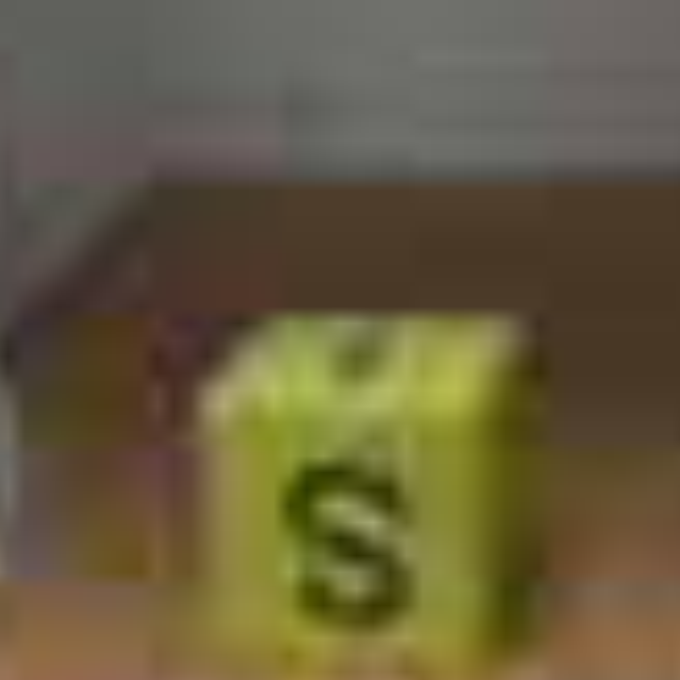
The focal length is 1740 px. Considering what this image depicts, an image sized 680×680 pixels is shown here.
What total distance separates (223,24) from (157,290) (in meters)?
0.124

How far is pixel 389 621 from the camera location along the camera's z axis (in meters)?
0.213

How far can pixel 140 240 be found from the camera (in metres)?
0.428

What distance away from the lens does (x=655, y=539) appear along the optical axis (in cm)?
24.9

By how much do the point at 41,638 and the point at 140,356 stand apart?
0.117 metres

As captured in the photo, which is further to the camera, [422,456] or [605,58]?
[605,58]

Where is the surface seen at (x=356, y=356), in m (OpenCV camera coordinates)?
(0.002, 0.002, 0.224)

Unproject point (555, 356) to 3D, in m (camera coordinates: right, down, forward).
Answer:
(0.041, 0.003, 0.330)

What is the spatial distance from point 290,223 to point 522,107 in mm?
82

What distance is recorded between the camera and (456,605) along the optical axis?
0.691 ft

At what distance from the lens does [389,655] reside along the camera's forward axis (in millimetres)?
215

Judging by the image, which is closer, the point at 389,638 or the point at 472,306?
the point at 389,638

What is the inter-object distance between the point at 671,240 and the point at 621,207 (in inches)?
1.32

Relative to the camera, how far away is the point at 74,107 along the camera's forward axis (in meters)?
0.412

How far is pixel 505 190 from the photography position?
1.511 ft

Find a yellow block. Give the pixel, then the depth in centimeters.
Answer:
[356,489], 20.9 centimeters

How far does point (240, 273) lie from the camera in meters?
0.397

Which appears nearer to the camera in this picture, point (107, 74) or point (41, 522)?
point (41, 522)
